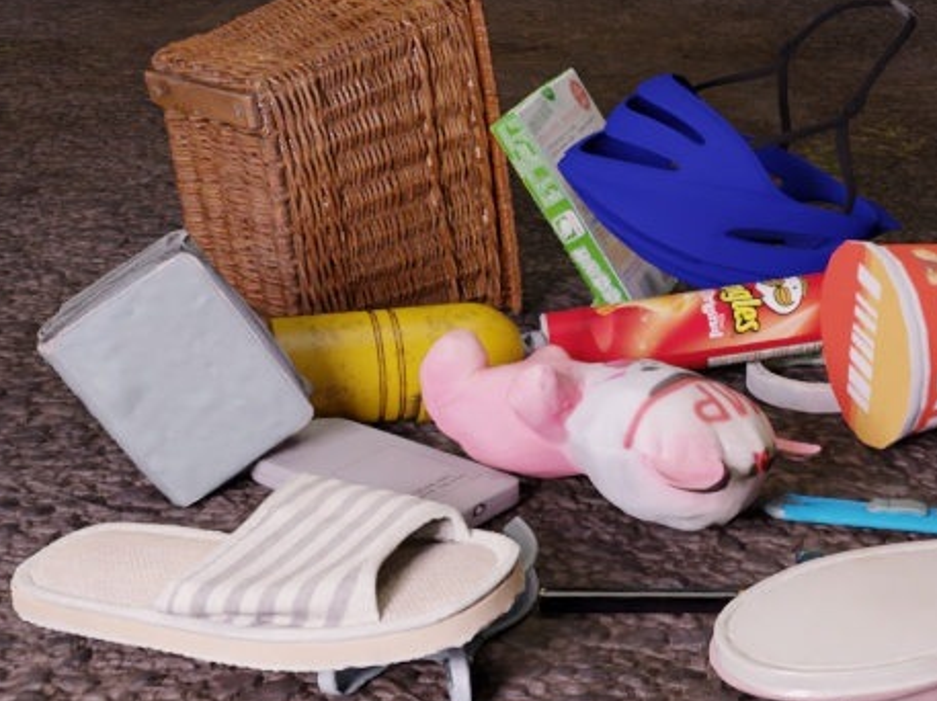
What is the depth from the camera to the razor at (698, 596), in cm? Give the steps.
Edge pixels: (538, 598), (825, 555)
True size across the view ≈ 14.4 cm
Apparent size = sqrt((825 - 538)^2 + (598 - 555)^2) = 290 px
Focal length ≈ 1880 px
Distance = focal length * true size / apparent size = 1880 * 14.4 / 290 = 93.4 cm
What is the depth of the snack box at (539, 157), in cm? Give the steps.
Edge pixels: (530, 94), (649, 297)
True size across the view ≈ 16.4 cm
Apparent size = sqrt((649 - 530)^2 + (297 - 94)^2) = 235 px
Distance = focal length * true size / apparent size = 1880 * 16.4 / 235 = 131.2 cm
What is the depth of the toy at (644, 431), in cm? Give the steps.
Edge pixels: (425, 356), (766, 477)
True size across the view ≈ 19.9 cm
Apparent size = sqrt((766 - 425)^2 + (477 - 356)^2) = 362 px
Distance = focal length * true size / apparent size = 1880 * 19.9 / 362 = 103.3 cm
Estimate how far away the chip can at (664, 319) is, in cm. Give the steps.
Edge pixels: (544, 339), (822, 301)
True size across the view ≈ 18.0 cm
Apparent size = sqrt((822 - 544)^2 + (339 - 301)^2) = 281 px
Distance = focal length * true size / apparent size = 1880 * 18.0 / 281 = 120.4 cm
